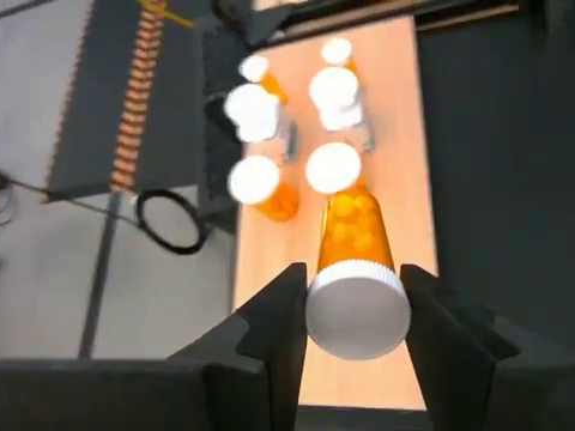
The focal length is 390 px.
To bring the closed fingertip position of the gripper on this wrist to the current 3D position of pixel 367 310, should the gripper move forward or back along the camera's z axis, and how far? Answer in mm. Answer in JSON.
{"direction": "back", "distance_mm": 20}

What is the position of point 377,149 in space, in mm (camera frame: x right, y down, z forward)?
(90, -66, 380)

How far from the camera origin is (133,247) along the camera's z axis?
1.672 meters

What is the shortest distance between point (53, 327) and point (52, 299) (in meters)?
0.124

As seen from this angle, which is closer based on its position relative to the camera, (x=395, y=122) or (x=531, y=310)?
(x=531, y=310)

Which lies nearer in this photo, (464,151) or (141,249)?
(464,151)

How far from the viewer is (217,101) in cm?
52.5

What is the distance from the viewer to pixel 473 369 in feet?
0.212

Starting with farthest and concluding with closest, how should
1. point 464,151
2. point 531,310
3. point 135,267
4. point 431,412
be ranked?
1. point 135,267
2. point 464,151
3. point 531,310
4. point 431,412

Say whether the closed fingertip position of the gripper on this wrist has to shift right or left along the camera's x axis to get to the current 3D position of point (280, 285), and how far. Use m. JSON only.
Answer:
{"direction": "left", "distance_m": 0.021}

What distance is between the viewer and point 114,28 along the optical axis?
2.198 m

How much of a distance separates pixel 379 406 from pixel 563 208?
0.803 ft

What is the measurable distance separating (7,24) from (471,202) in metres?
3.311

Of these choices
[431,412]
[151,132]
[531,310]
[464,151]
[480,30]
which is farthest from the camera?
[151,132]

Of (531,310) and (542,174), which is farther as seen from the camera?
(542,174)

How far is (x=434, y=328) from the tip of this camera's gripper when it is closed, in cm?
3.0

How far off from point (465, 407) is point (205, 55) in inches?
22.84

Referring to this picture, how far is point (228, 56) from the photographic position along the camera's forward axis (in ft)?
1.781

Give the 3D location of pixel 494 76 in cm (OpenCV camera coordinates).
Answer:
(22.6, -15.3, 40.5)

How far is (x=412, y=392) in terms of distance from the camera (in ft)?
0.977

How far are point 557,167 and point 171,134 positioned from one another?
162.7 centimetres

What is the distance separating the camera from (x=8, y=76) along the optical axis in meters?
2.480

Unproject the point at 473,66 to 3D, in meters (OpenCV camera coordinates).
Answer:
(0.209, -0.167, 0.418)

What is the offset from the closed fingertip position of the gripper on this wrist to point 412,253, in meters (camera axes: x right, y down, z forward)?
(0.091, 0.013, 0.226)

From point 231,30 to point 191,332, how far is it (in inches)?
46.91

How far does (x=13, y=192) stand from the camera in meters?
2.115

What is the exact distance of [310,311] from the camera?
0.090 meters
